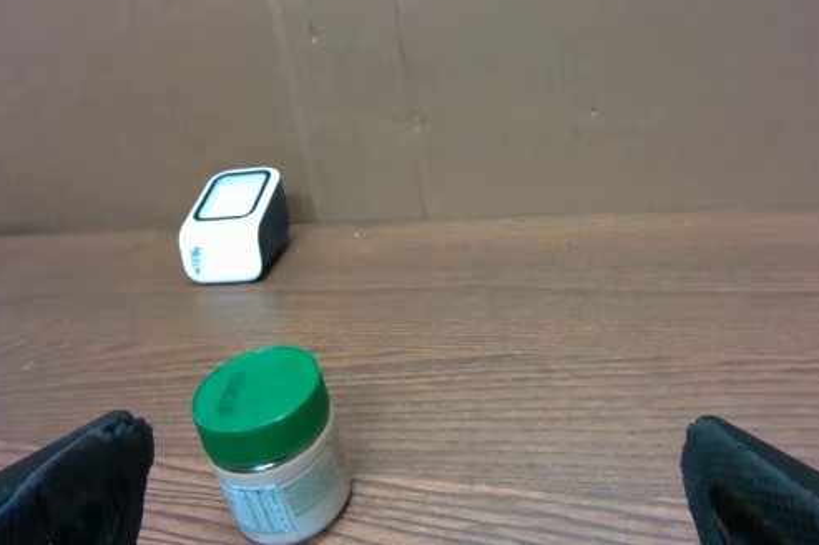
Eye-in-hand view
Q: is the green lid on the gripper's right side
Return a boolean.
A: false
Q: Along the approach axis only, how far from the fingertips to the green lid in inches?
A: 5.3
